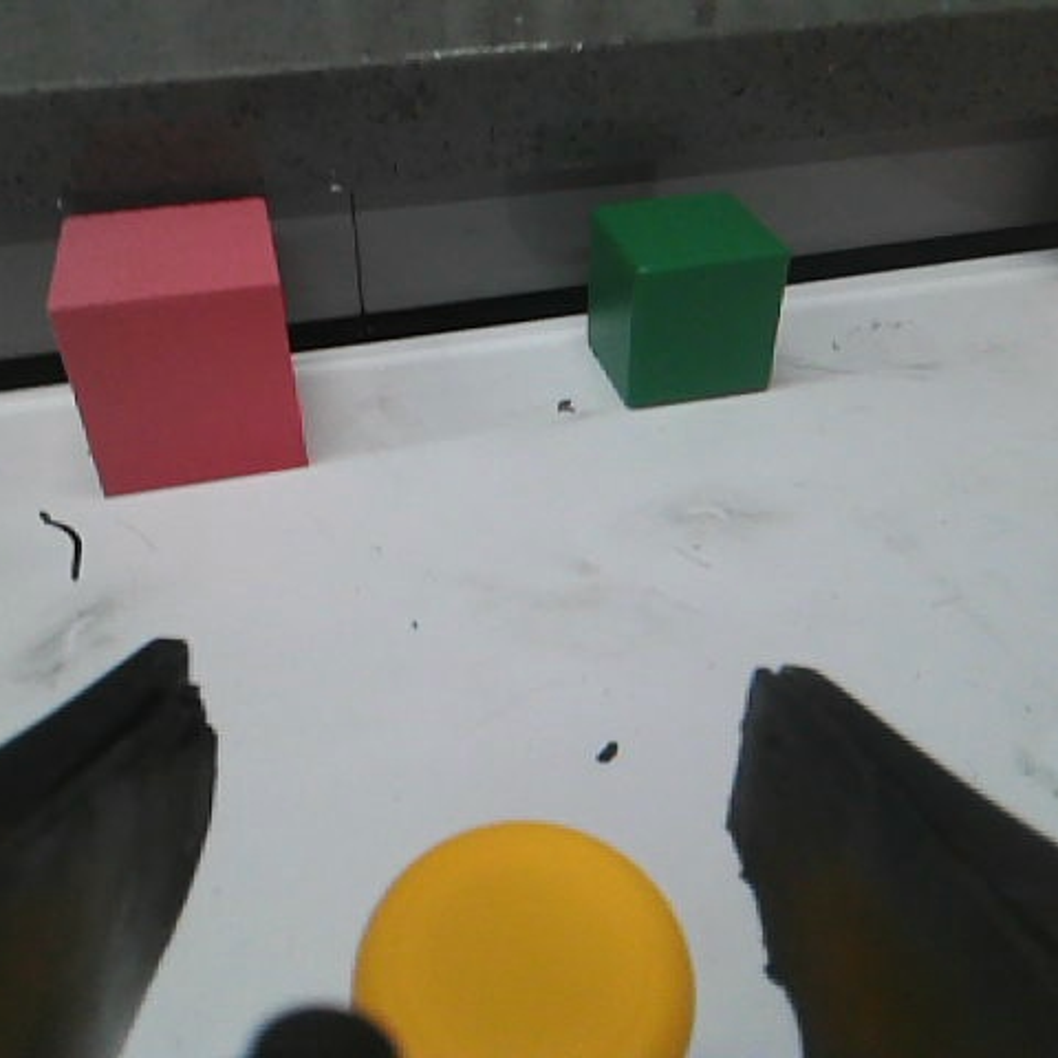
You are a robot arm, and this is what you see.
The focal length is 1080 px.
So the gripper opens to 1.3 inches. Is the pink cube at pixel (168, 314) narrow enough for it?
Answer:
No.
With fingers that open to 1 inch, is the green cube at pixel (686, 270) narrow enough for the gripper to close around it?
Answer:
No.
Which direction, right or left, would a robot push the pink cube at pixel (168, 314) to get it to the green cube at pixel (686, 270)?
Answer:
Right.
